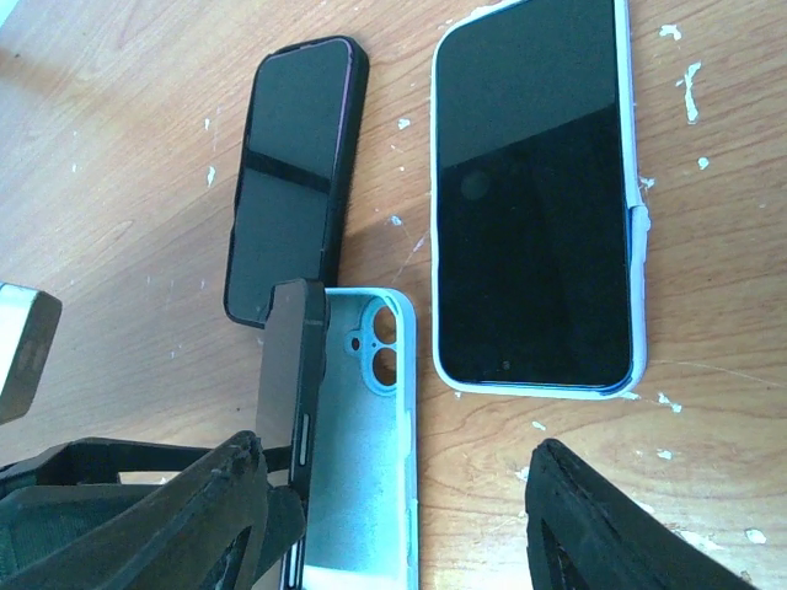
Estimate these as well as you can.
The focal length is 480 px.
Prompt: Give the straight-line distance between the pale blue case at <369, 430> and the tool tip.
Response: 12.3 cm.

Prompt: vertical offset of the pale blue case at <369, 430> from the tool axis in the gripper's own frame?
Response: Down by 8.1 cm.

